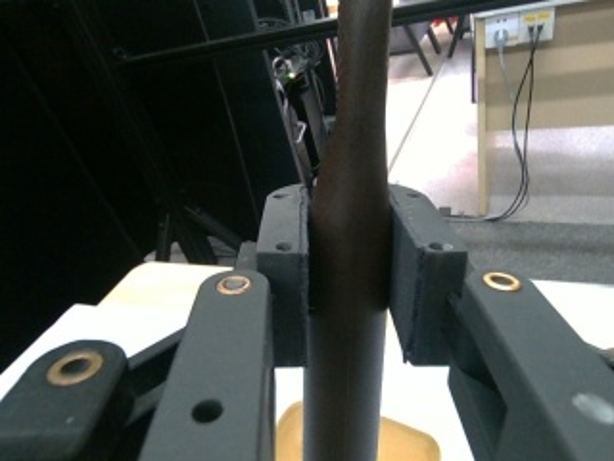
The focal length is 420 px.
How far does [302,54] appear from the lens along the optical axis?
158.8 centimetres

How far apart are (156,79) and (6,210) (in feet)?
1.711

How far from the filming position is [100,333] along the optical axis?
440 millimetres

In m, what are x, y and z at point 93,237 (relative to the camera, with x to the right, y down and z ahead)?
(-0.629, 0.020, 1.235)

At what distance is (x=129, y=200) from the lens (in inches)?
52.46

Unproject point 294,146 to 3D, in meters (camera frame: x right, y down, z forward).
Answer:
(-0.042, -0.290, 1.451)

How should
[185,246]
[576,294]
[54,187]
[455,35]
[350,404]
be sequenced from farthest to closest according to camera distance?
[455,35] > [185,246] > [54,187] > [576,294] > [350,404]

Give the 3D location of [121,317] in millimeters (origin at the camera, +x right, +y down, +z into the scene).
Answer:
(-201, 95, 456)

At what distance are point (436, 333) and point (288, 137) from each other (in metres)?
1.353

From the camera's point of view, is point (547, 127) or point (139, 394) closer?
point (139, 394)

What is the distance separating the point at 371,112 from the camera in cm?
9.1

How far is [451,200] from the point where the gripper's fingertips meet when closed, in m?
1.629

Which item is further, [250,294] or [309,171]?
[309,171]

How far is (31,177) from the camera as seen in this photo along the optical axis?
1.055 metres

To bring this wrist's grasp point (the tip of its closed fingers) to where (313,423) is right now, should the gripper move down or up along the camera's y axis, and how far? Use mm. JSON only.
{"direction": "down", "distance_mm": 41}

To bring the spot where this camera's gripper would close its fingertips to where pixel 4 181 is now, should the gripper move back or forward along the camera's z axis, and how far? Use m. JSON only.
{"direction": "forward", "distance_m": 0.879}

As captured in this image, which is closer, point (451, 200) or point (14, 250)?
point (14, 250)

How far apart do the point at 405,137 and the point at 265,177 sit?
102.7cm

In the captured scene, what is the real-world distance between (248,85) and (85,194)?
1.908 feet

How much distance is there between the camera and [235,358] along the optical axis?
0.192ft

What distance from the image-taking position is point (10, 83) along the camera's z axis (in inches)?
39.61

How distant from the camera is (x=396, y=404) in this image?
29.8 centimetres

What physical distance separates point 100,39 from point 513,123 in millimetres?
1205

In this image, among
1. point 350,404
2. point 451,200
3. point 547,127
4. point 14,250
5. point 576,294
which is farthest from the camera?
point 451,200

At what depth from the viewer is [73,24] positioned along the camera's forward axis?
1056 millimetres

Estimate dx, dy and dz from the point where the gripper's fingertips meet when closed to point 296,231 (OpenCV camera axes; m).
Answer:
(-0.013, -0.006, -0.023)

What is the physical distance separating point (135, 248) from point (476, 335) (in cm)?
144.9
